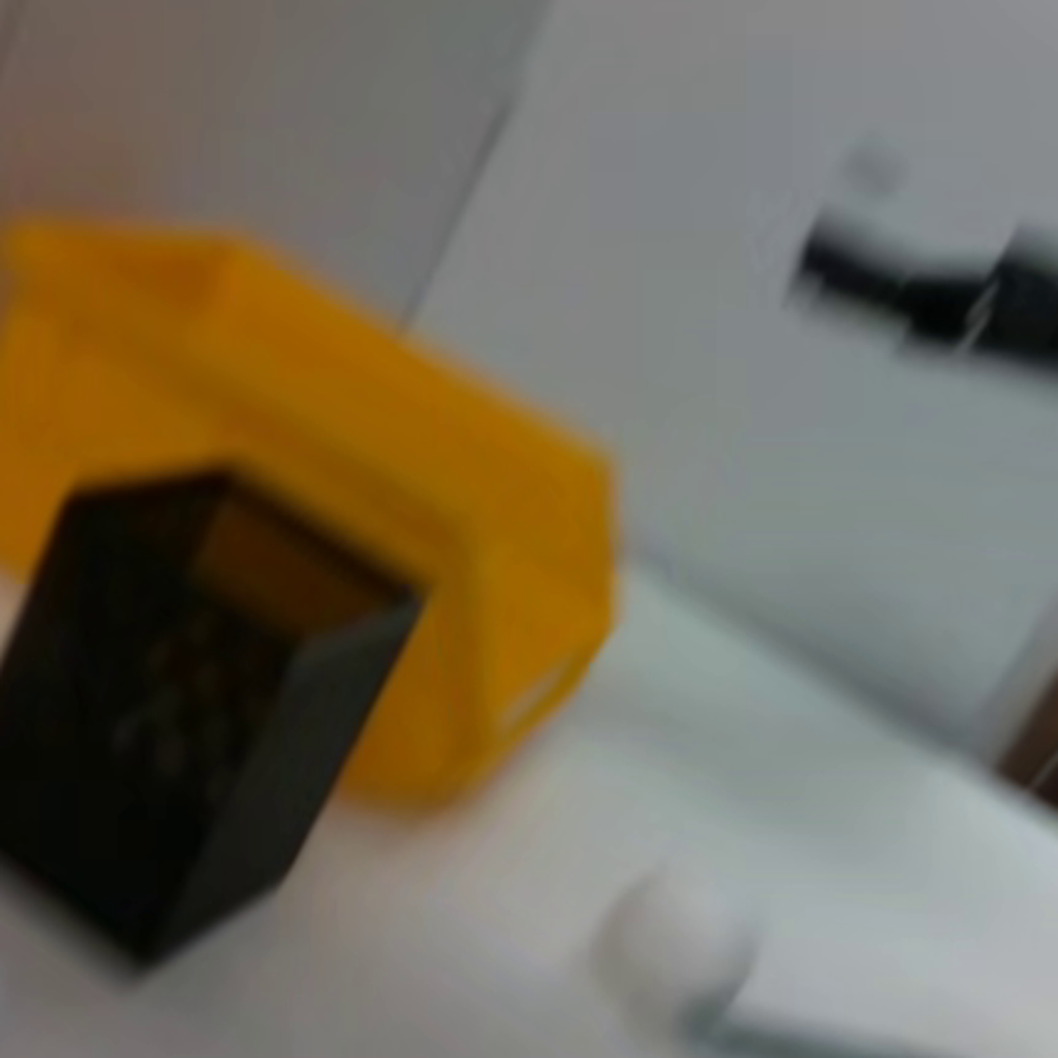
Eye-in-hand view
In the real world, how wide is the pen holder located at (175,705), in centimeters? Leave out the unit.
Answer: 9.7
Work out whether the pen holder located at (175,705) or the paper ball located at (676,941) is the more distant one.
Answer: paper ball
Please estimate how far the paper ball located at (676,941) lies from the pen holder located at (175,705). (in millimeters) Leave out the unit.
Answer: 183
